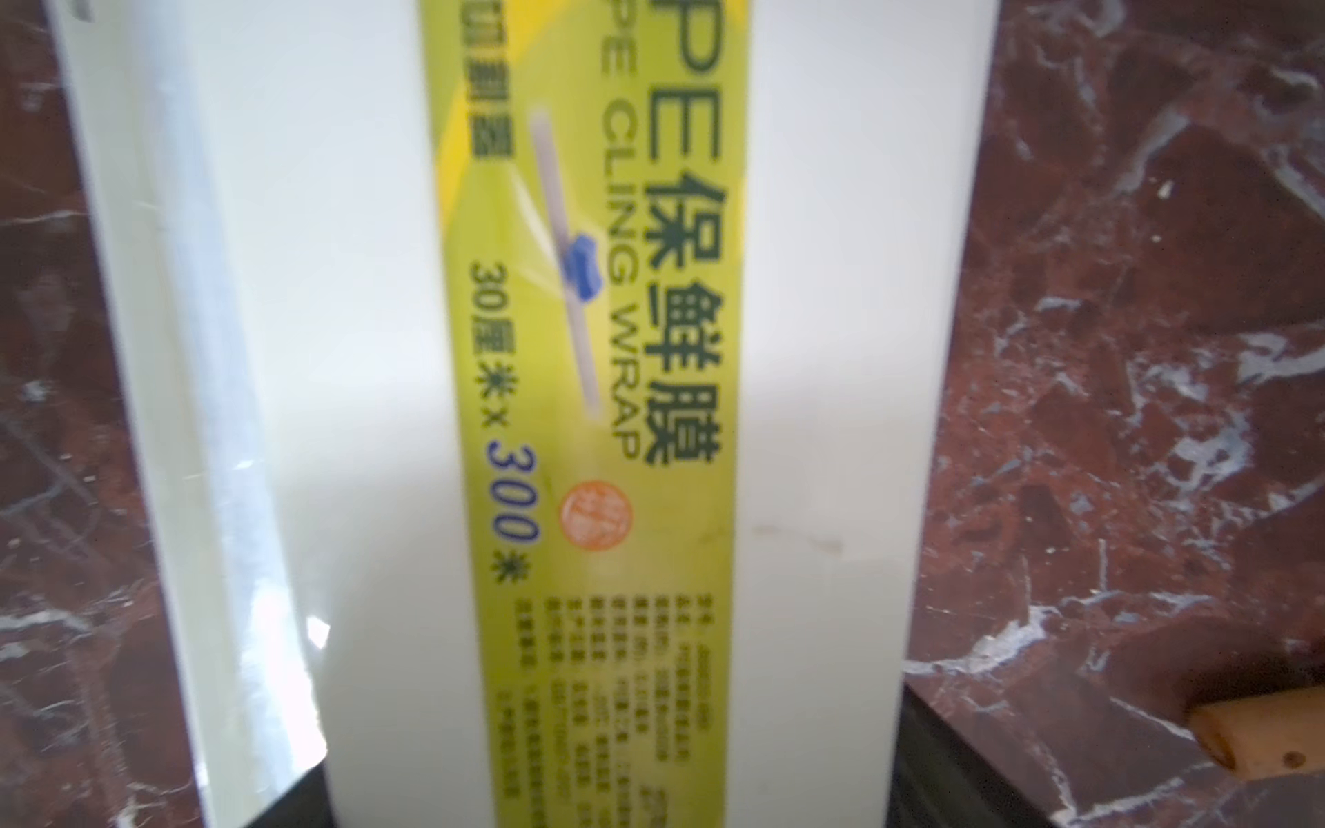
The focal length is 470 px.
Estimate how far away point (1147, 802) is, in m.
0.20
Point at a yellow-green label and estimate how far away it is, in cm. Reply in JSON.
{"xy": [586, 450], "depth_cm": 5.6}
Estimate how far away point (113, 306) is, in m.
0.22
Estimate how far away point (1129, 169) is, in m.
0.17
